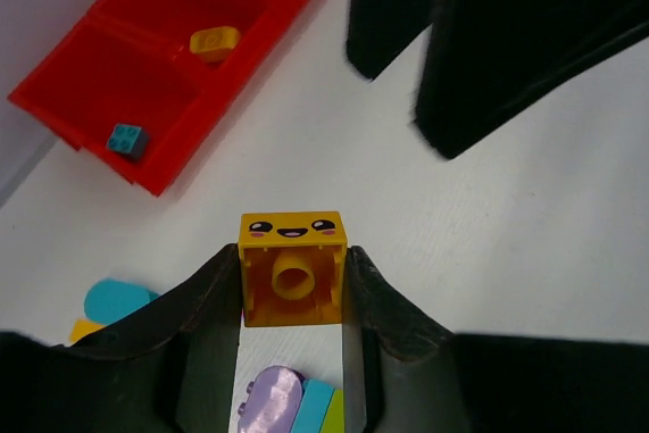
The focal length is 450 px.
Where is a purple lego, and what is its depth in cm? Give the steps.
Position in the image: (269, 409)
Edges: (245, 402), (293, 420)
Apparent size = sqrt((293 - 245)**2 + (420 - 402)**2) = 51 px
Physical size ~ 3.7 cm
Distance from the camera = focal length * physical size / apparent size = 450 * 3.7 / 51 = 32.6 cm
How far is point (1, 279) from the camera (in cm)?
44.4
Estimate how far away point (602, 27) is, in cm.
8.1
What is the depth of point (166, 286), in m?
0.407
